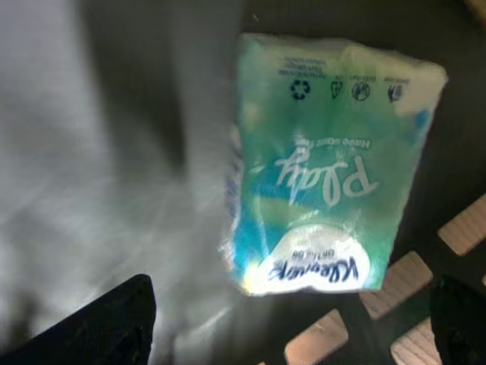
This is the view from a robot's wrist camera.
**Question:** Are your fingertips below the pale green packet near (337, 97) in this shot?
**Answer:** Yes.

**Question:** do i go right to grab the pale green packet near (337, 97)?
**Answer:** yes

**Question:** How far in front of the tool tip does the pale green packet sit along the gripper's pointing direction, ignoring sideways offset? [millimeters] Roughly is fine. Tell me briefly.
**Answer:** The pale green packet: 14 mm.

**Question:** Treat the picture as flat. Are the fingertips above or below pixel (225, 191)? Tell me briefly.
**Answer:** In the picture, the fingertips are below pixel (225, 191).

